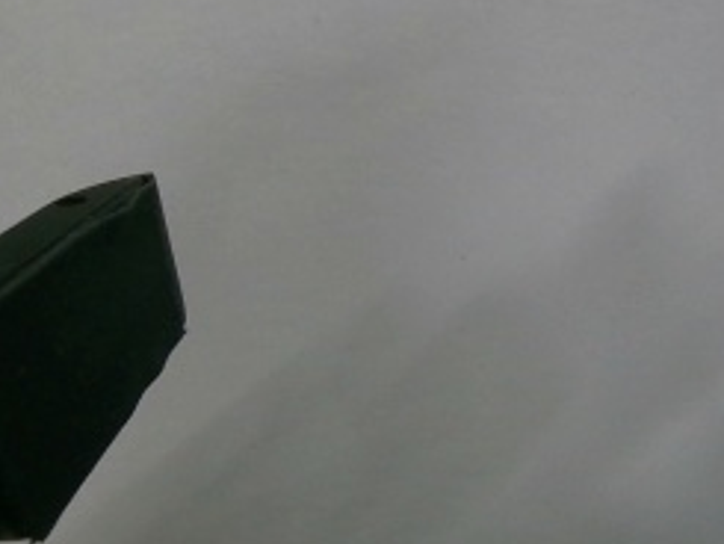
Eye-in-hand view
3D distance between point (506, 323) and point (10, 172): 4.6 inches
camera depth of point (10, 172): 6.2 inches
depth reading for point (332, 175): 5.8 inches
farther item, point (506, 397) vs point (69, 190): point (69, 190)
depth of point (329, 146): 6.0 inches
